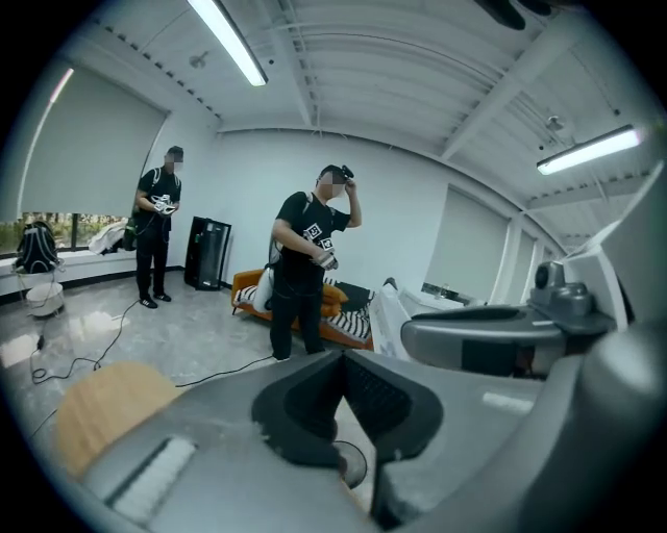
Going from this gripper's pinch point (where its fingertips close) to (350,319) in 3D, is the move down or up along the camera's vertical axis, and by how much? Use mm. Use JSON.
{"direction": "down", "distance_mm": 445}

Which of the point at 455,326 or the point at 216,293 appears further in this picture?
the point at 216,293

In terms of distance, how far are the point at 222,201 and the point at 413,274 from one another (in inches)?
123.00

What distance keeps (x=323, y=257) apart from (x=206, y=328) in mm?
1436

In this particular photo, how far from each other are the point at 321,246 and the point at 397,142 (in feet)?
6.422

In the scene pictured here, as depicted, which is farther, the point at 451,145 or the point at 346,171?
the point at 451,145

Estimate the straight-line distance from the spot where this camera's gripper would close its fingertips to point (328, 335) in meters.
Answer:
1.516

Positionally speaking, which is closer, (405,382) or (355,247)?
(405,382)

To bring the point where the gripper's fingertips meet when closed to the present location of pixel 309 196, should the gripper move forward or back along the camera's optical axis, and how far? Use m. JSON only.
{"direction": "forward", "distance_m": 0.813}

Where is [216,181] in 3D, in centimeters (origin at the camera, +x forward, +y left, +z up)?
(202.6, 207.2, 152.5)

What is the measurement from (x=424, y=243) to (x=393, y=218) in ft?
1.799

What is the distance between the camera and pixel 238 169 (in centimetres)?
199.0

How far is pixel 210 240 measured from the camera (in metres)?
1.831

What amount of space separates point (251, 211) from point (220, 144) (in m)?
1.629

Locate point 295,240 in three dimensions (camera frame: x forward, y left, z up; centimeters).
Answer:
(83.0, 24.0, 16.9)

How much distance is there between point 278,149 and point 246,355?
2689 millimetres

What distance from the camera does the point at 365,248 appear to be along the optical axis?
2.034 meters

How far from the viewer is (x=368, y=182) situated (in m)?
1.918

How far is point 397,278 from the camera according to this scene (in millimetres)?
2050

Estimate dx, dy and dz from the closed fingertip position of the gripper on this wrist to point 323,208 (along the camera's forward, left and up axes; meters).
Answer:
(0.885, 0.112, 0.474)

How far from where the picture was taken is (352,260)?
6.778ft

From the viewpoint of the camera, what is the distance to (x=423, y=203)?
1.896m

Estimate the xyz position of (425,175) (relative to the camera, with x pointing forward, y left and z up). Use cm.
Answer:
(183.5, -120.9, 135.8)

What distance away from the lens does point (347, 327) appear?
148.3 centimetres

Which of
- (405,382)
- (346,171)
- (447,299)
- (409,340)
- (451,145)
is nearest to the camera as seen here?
(405,382)

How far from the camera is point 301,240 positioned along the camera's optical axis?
2.755ft

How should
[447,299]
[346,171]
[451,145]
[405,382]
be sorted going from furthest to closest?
1. [447,299]
2. [451,145]
3. [346,171]
4. [405,382]
